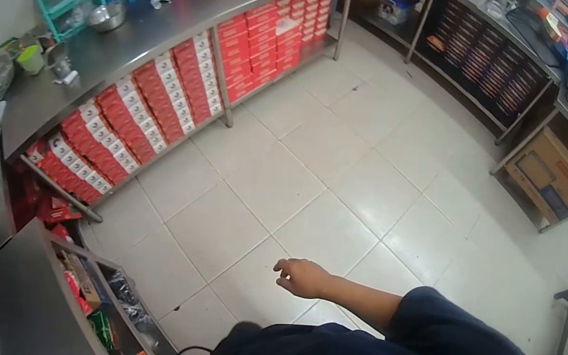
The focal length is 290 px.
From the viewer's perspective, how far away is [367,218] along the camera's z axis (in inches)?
59.60

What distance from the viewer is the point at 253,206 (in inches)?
58.79

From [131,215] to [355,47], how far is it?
1.971 m

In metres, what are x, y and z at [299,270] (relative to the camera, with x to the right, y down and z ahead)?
(0.027, 0.167, 0.508)

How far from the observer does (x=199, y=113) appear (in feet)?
4.741

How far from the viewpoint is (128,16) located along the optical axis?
0.999 m

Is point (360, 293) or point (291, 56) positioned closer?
point (360, 293)

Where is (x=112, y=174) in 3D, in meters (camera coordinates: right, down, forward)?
(-0.832, -0.004, 1.249)

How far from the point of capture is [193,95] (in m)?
1.296

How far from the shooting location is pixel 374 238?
1476 millimetres

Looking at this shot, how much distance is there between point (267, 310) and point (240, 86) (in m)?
1.212

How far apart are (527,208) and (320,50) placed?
1837 mm

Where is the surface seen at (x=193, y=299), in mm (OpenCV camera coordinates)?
(-431, 590, 1274)

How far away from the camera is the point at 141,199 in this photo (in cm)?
143.9

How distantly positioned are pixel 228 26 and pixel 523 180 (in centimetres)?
190.1

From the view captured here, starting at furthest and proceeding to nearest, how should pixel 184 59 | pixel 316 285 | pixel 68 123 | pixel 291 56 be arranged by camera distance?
pixel 291 56 > pixel 184 59 > pixel 68 123 > pixel 316 285

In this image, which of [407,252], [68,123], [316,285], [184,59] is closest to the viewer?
[316,285]

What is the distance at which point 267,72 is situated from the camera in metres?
1.586

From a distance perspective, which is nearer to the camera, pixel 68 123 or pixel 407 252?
pixel 68 123

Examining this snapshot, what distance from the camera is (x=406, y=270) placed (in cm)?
143.7

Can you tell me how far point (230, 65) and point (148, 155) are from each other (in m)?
0.617

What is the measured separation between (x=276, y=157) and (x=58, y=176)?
1.133 meters

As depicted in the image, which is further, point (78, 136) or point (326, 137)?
point (326, 137)
